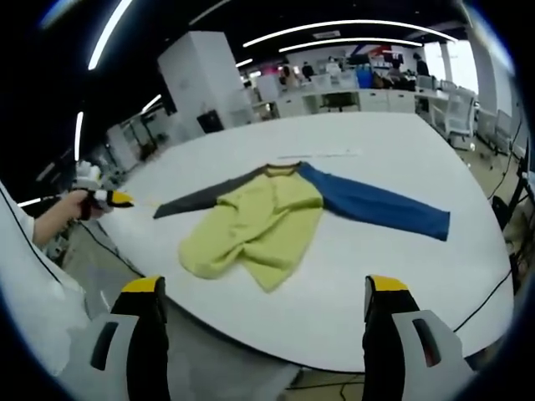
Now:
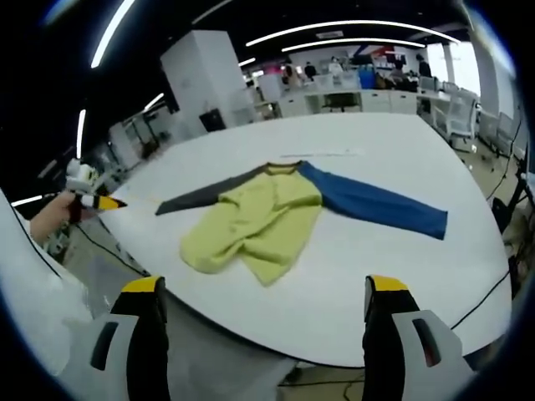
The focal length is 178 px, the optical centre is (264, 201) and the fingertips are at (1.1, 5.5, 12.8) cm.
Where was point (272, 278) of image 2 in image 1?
[274, 283]
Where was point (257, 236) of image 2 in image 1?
[258, 240]
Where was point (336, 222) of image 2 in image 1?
[338, 225]
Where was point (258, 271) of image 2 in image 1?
[259, 276]
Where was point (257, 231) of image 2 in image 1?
[257, 235]
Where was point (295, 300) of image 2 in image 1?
[297, 305]
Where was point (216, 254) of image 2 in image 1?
[216, 259]
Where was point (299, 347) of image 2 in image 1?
[301, 353]
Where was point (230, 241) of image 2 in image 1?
[229, 245]
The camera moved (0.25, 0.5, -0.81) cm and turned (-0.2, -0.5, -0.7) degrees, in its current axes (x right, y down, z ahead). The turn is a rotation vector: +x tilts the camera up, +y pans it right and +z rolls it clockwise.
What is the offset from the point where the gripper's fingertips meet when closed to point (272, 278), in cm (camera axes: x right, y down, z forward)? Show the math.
Same point in image 1: (274, 283)
Lens distortion: small
With the camera's turn undone = (274, 283) rotated by (0.2, 0.5, 0.7) degrees = (275, 282)
Disparity in y = 282 - 278 = 4 px, too small to triangulate
Estimated depth ≈ 28.9 cm
Right of the camera ≈ 1.4 cm
Down from the camera ≈ 13.6 cm
From the fingertips = (right, down, depth) - fingertips = (1.4, 13.6, 28.9) - (1.1, 5.5, 12.8) = (0.3, 8.1, 16.1) cm
If I closed now, would that point be between the fingertips? no
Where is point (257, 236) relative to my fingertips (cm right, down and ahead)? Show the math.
Same point in image 1: (258, 240)
Lens distortion: small
With the camera's turn undone = (258, 240) rotated by (0.2, 0.5, 0.7) degrees = (259, 239)
Disparity in y = 239 - 236 = 3 px, too small to triangulate
Estimated depth ≈ 37.0 cm
Right of the camera = (x - centre x) * depth / focal length = (257 - 264) * 37.0 / 178 = -1.5 cm
Down from the camera = (y - centre y) * depth / focal length = (236 - 201) * 37.0 / 178 = 7.3 cm
From the fingertips = (right, down, depth) - fingertips = (-1.5, 7.3, 37.0) - (1.1, 5.5, 12.8) = (-2.6, 1.8, 24.2) cm
If I closed now, would that point be between the fingertips? no
